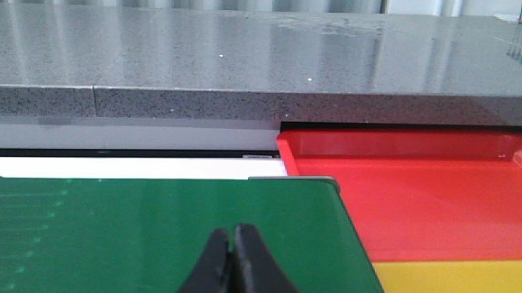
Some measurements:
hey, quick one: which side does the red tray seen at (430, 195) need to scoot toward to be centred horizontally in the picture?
left

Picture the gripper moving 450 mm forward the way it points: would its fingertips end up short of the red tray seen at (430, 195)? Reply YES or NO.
NO

